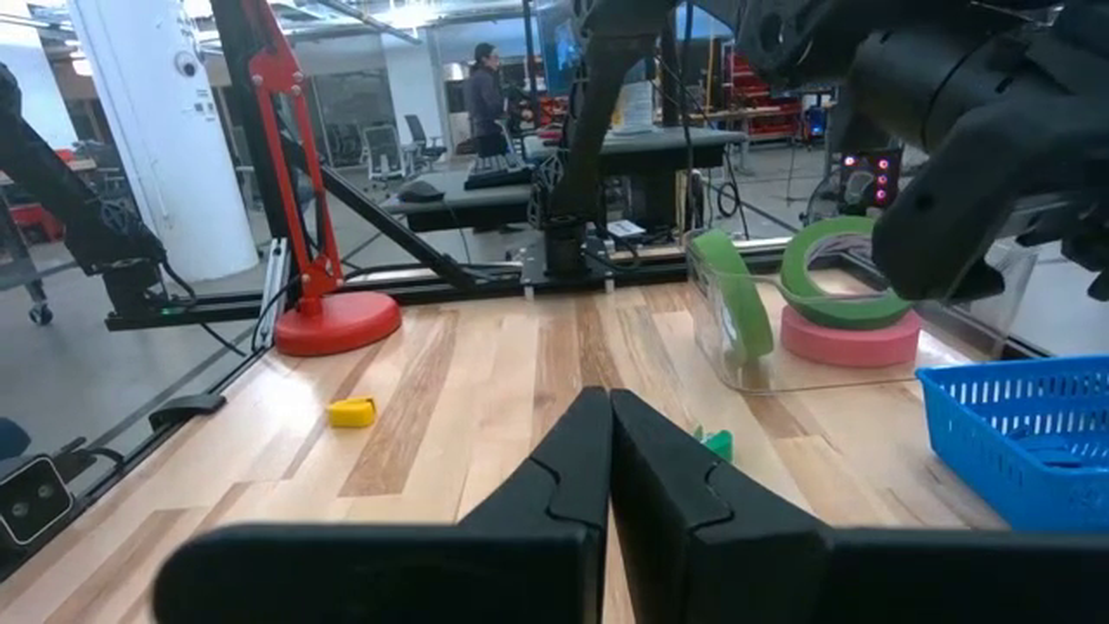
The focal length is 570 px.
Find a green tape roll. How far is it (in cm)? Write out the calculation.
Pixel: (749, 331)
Endpoints: (713, 232), (755, 358)
Size in pixels = √((755 - 713)² + (358 - 232)²) = 133 px
True size ≈ 11.3 cm
Distance from the camera = focal length · true size / size in pixels = 570 · 11.3 / 133 = 48.4 cm
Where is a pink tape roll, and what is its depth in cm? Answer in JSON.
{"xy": [841, 347], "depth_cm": 49.1}
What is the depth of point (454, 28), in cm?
400.7
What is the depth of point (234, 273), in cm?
344.2
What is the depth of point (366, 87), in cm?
414.3
